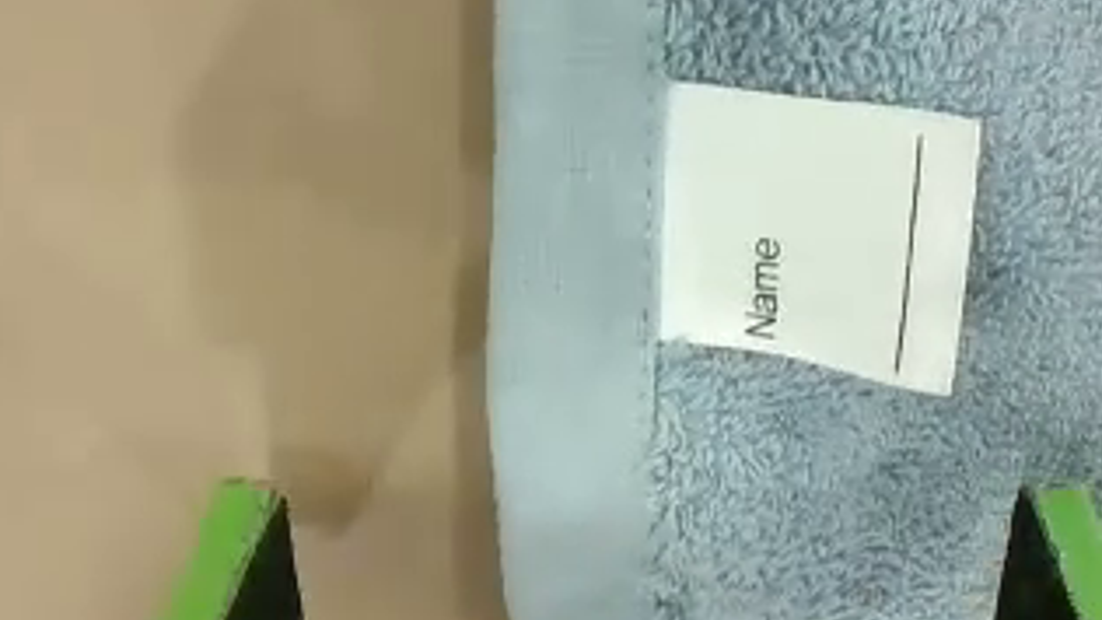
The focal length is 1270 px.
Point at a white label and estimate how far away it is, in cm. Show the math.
Location: (820, 243)
Endpoints: (663, 221), (966, 256)
Span in the image = sqrt((966 - 663)^2 + (256 - 221)^2) = 305 px
Real span ≈ 3.4 cm
Distance from the camera = focal length * real span / span in the image = 1270 * 3.4 / 305 = 14.2 cm
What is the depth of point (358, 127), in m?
0.136
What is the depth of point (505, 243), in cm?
14.0
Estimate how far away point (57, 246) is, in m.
0.138
